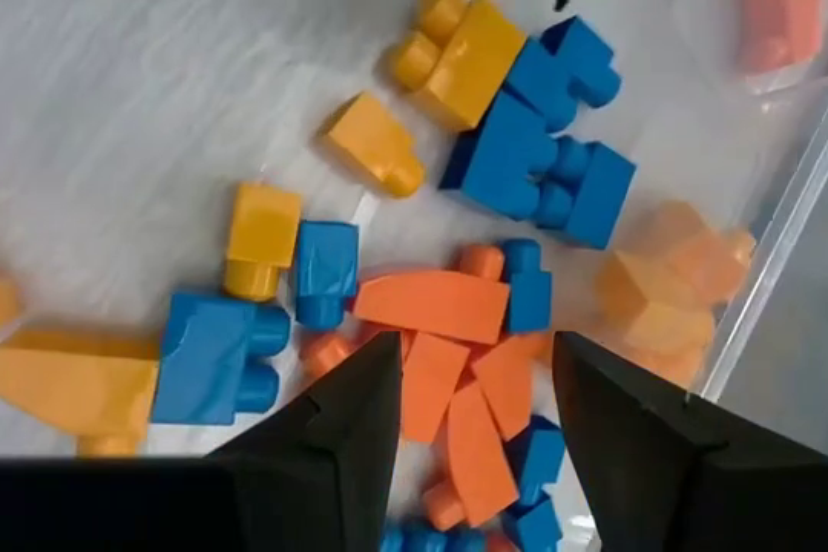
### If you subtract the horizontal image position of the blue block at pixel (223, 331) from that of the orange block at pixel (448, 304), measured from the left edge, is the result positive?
yes

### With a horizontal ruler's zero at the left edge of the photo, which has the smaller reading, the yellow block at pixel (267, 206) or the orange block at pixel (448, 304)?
the yellow block

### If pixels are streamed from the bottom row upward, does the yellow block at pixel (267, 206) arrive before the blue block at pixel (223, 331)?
no

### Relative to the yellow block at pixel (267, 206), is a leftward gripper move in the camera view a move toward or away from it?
toward

